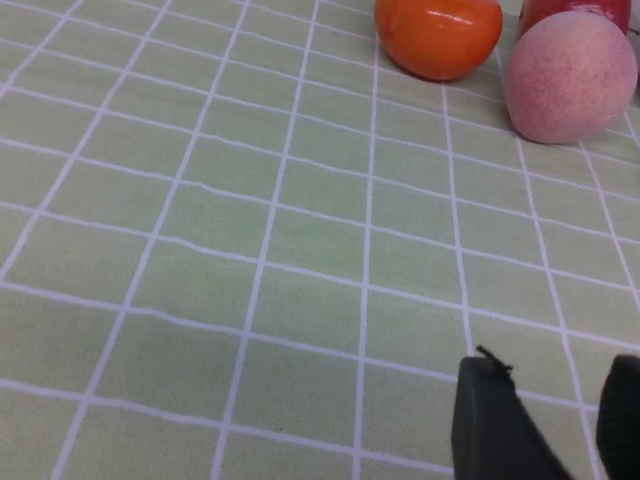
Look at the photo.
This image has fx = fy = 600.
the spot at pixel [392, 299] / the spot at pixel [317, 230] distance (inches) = 2.0
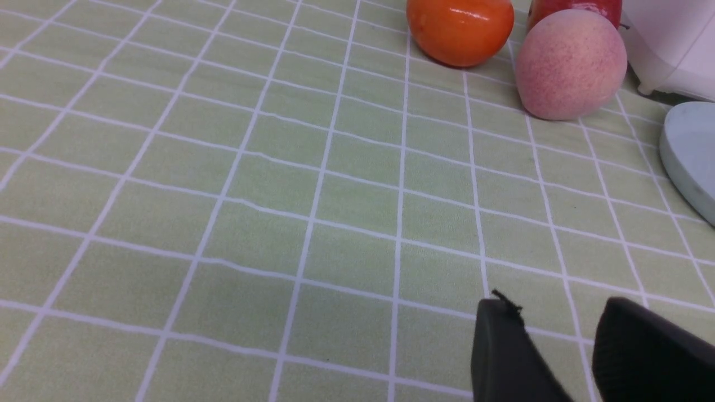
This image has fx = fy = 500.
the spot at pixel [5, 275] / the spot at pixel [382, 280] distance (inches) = 6.4
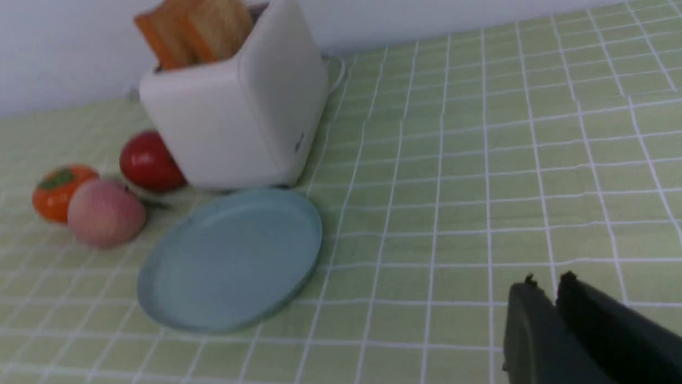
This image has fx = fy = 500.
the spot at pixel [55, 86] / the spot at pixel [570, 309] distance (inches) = 44.4
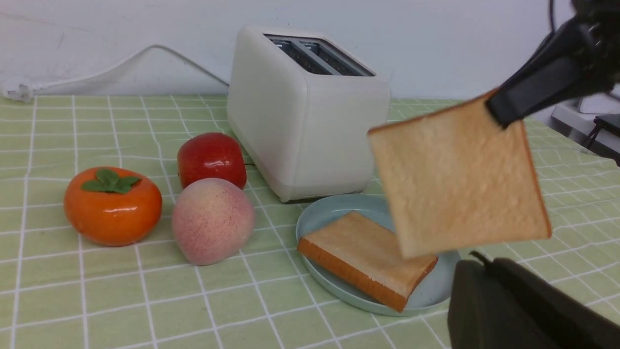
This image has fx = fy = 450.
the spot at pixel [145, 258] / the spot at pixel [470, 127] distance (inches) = 12.5
